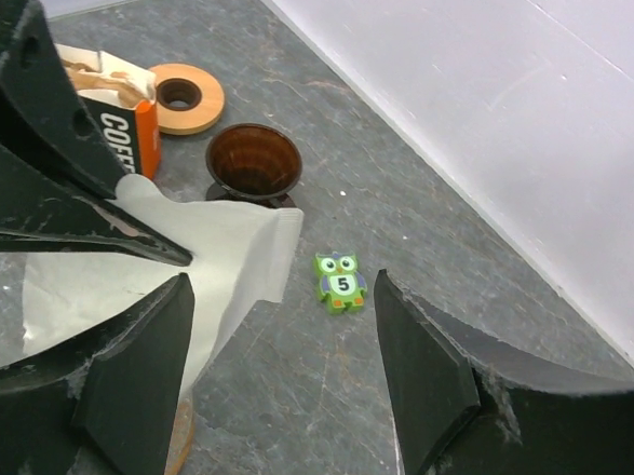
Depth reading at the point at <138, 446>? Answer: 0.093 meters
Calculate the distance from the point at <21, 344> to the point at <274, 321>. Answer: 0.247 meters
From the camera, how far is the point at <288, 288>? Answer: 0.527 meters
Where along the depth axis is the point at <274, 321>, counting from the camera? Answer: 0.502 meters
how far the point at <491, 10> from the point at <288, 288> Answer: 0.400 meters
